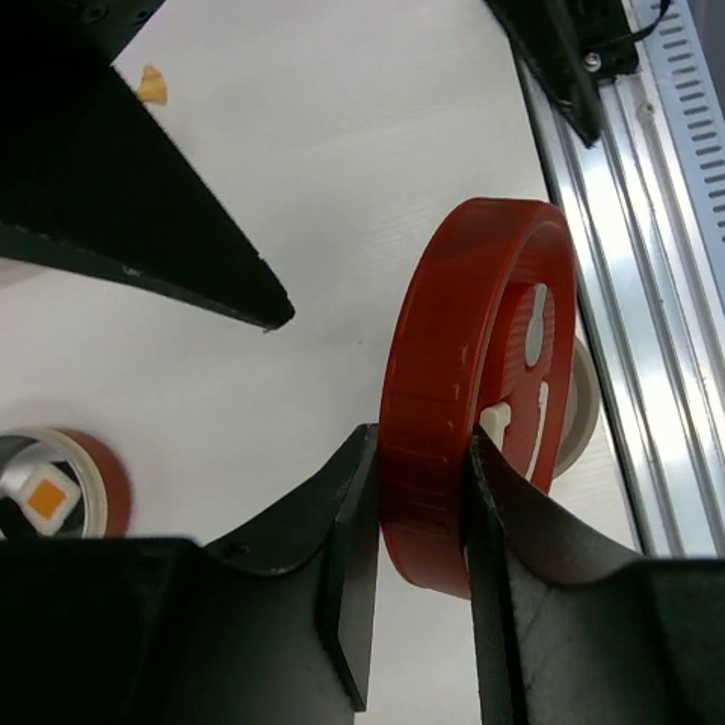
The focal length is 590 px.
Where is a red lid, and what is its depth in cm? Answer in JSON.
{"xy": [487, 323], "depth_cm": 12.6}
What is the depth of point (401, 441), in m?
0.127
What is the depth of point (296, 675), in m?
0.063
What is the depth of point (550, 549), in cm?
7.4
